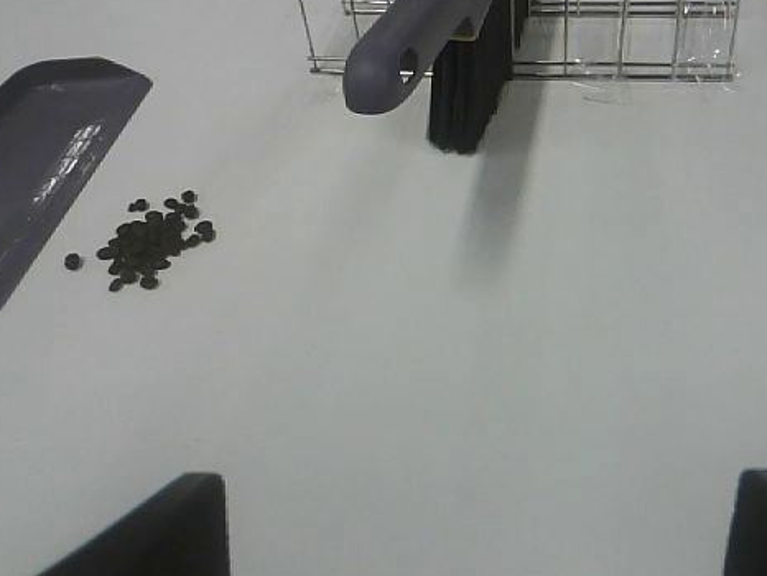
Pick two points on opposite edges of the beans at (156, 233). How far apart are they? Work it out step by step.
Real size ≈ 6.6 cm
Opposite edges: (111, 272), (194, 202)
Size in the image = sqrt((194 - 111)^2 + (272 - 202)^2) = 109 px
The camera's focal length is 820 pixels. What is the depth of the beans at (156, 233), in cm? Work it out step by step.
Depth = focal length * real size / size in the image = 820 * 6.6 / 109 = 49.7 cm
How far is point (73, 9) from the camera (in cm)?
66.8
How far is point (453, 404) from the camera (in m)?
0.41
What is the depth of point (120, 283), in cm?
47.3
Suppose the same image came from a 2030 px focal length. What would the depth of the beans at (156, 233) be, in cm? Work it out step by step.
Depth = focal length * real size / size in the image = 2030 * 6.6 / 109 = 122.9 cm
